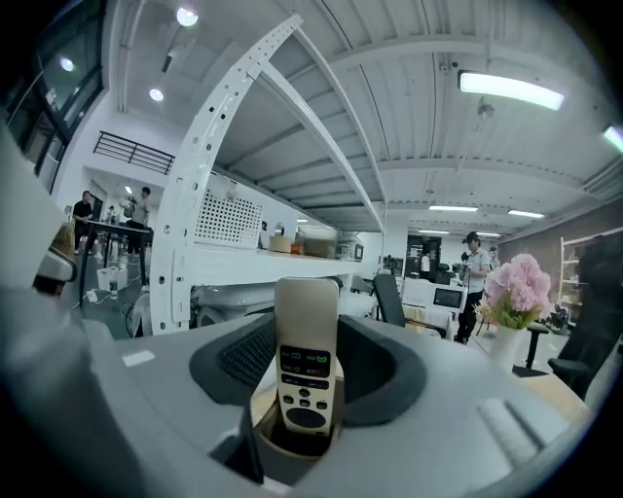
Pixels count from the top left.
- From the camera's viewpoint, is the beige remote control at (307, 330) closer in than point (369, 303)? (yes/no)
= Yes
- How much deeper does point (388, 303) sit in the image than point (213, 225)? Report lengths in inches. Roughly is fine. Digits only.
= 9
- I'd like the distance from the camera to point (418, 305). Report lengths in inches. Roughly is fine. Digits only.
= 47
